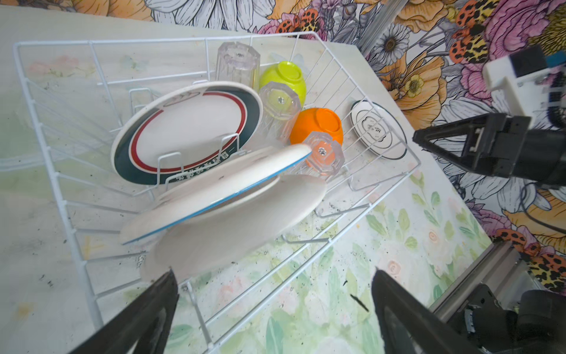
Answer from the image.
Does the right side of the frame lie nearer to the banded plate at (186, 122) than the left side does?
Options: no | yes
no

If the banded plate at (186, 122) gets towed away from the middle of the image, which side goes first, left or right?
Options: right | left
left

